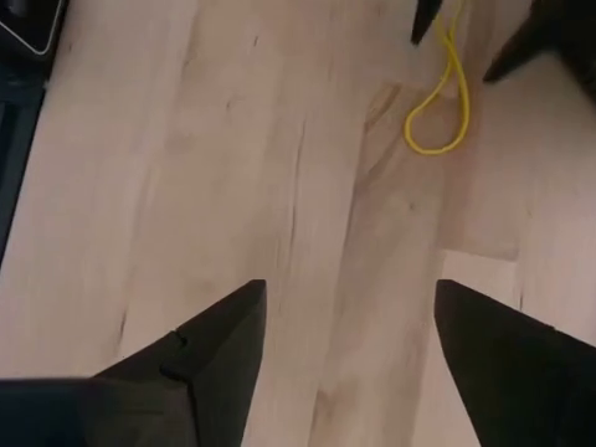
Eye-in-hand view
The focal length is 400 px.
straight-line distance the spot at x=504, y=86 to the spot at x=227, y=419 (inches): 8.6
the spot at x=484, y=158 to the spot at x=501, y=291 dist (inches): 2.8
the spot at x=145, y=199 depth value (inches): 7.5
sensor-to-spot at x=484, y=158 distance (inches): 8.2
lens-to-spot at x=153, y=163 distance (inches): 7.5
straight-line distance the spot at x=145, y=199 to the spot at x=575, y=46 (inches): 9.3
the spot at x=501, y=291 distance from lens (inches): 8.0
